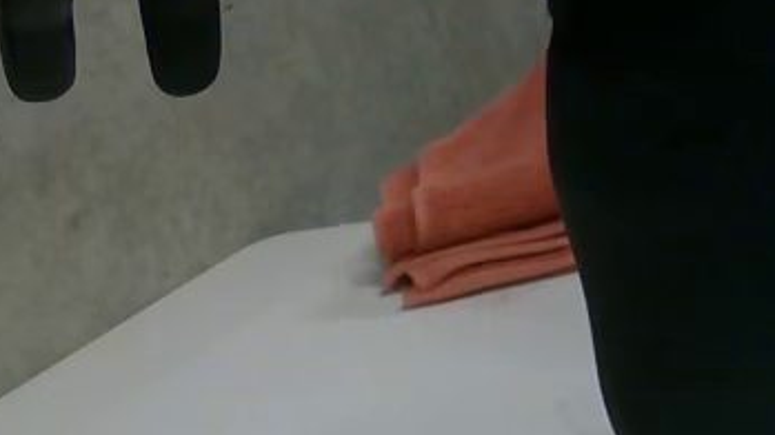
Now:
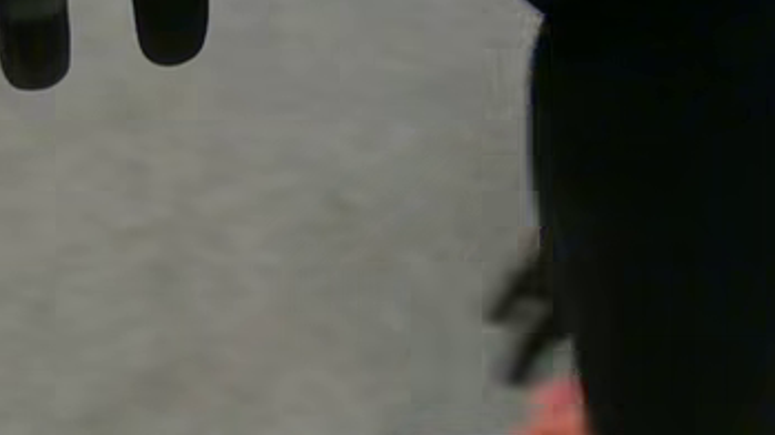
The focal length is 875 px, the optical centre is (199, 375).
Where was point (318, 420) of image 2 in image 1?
[202, 206]
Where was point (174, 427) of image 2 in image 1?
[59, 209]
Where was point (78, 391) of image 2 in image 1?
out of view
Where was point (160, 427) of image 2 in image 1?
[46, 208]
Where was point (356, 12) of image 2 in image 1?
out of view
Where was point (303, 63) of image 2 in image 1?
out of view
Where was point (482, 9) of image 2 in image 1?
out of view
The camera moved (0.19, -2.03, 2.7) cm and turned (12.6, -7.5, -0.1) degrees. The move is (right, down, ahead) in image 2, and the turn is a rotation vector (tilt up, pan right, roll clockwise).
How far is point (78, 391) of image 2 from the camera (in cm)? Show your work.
Match in image 1: out of view, so can't triangulate
Depth by eye ≈ 72.9 cm
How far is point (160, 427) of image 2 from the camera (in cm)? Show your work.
Match in image 1: (46, 208)
Lens distortion: small
Corrected for the turn = (46, 208) rotated by (-12.6, 7.5, 0.1) degrees = (164, 403)
Disparity in y = 403 - 427 = -24 px
Pixels from centre = 403 - 375 = 28 px
Depth = (focal length · move down - pixels from centre · move ahead) / disparity = (875 · (-2.03) - 28 · 2.7) / (-24) = (-1776.25 - 75.6) / (-24) = -1851.85 / (-24) = 77.2 cm
